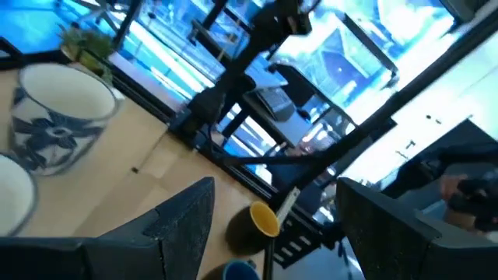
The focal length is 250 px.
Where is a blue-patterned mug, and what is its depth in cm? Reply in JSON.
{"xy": [64, 103], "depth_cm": 25.1}
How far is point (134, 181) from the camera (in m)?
0.551
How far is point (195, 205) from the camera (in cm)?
8.0
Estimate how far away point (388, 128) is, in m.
3.069
